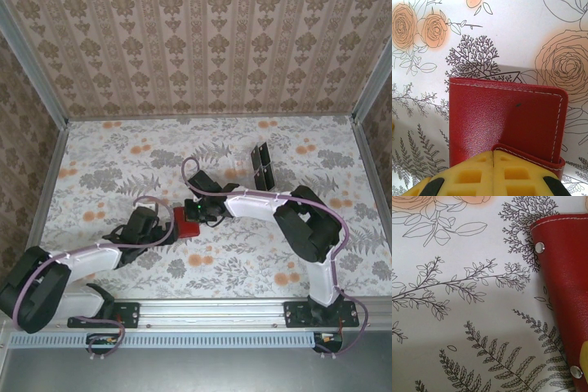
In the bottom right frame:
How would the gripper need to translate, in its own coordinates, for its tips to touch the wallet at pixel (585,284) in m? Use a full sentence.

For the jaws to reach the wallet at pixel (585,284), they need to travel 0.057 m right, 0.022 m up and 0.029 m forward.

